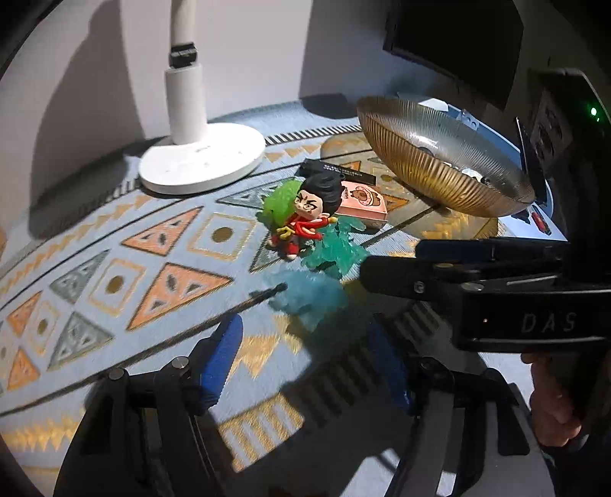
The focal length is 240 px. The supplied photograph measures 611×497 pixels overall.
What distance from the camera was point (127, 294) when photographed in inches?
5.33

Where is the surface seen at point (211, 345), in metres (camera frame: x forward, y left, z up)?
(0.085, 0.037, -0.036)

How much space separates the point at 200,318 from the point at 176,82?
9.61 inches

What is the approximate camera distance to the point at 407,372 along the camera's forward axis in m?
0.07

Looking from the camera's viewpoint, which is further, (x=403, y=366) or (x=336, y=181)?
(x=336, y=181)

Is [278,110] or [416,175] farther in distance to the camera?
[278,110]

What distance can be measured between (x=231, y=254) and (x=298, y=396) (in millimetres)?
108

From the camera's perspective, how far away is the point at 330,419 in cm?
10.6

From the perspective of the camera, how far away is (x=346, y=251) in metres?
0.16

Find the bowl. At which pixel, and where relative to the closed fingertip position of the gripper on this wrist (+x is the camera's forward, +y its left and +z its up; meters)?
(439, 161), offset (0.029, -0.113, 0.113)

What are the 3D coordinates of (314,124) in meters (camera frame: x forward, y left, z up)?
(0.342, -0.018, 0.213)

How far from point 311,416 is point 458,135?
450 mm

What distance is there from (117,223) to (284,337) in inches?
7.61

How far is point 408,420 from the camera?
0.344 ft

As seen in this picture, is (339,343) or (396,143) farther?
(396,143)

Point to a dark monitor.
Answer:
[458, 38]

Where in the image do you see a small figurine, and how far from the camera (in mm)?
(309,214), 158 mm

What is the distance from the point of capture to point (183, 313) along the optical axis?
13.5 centimetres

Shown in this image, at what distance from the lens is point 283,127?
0.32 meters

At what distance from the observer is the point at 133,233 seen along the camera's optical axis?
6.70 inches
